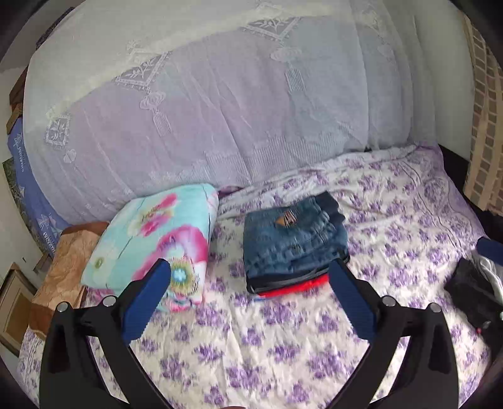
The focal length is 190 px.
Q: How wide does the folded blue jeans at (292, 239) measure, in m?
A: 0.226
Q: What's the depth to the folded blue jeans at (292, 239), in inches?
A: 15.2
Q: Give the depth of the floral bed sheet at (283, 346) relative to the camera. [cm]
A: 31.4
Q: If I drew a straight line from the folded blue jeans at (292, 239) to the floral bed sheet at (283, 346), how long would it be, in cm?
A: 22.9
